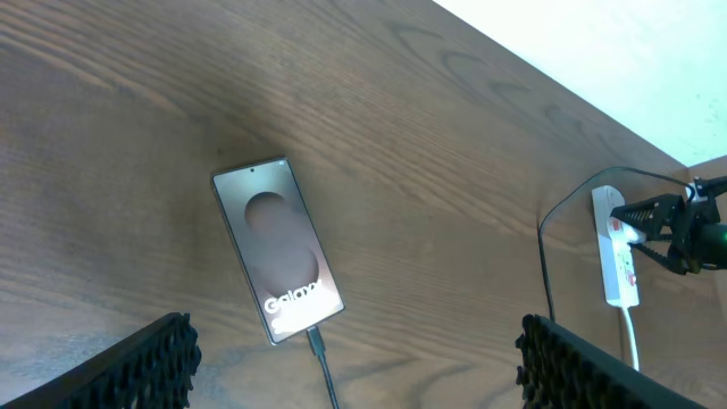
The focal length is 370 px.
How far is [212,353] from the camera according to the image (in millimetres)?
301

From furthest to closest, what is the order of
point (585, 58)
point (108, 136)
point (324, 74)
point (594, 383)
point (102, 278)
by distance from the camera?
point (585, 58) > point (324, 74) > point (108, 136) > point (102, 278) > point (594, 383)

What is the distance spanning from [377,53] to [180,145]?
28.5cm

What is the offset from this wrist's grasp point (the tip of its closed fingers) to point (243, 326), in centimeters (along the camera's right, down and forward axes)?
(-10.5, 7.1, 22.2)

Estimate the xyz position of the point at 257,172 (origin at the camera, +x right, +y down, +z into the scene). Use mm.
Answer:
(-104, -31, 351)

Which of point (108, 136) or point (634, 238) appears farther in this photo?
point (634, 238)

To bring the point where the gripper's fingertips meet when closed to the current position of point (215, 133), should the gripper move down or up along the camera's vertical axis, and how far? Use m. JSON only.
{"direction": "up", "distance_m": 0.102}

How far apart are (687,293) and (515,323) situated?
1.740ft

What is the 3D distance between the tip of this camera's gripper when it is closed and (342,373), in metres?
0.28

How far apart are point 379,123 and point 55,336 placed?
1.199 feet

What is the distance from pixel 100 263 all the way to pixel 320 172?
0.21 m

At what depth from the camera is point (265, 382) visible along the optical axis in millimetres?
313

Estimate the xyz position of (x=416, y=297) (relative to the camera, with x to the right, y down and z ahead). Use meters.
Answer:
(0.055, 0.103, 0.413)

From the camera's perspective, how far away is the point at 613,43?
0.63 meters

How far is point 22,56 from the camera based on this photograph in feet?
0.96

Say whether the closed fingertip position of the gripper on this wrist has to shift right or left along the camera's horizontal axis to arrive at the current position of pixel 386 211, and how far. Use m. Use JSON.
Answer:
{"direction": "right", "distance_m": 0.024}

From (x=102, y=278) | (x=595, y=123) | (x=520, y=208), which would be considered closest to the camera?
(x=102, y=278)

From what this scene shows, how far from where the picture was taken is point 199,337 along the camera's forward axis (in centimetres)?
29.9

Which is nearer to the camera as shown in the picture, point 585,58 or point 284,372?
point 284,372

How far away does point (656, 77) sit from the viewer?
0.69 metres

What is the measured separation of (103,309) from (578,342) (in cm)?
31.3

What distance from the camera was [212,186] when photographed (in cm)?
33.6

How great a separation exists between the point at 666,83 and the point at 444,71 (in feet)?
1.56

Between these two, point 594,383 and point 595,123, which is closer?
point 594,383

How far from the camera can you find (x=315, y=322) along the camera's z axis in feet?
1.12

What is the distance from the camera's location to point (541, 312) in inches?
19.97

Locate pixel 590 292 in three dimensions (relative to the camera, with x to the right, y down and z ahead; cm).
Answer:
(35.1, 13.7, 57.6)
